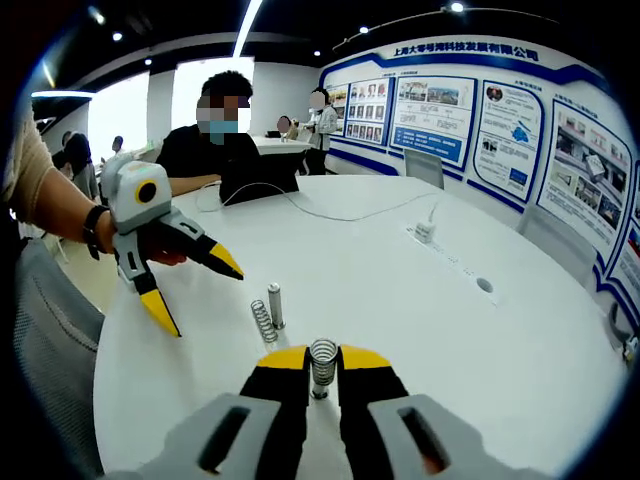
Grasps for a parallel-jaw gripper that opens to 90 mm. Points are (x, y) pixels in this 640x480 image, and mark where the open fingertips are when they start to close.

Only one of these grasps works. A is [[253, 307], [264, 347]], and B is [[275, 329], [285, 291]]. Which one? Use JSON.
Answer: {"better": "B", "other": "slips"}

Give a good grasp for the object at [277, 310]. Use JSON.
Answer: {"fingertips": [[246, 318], [286, 289]]}

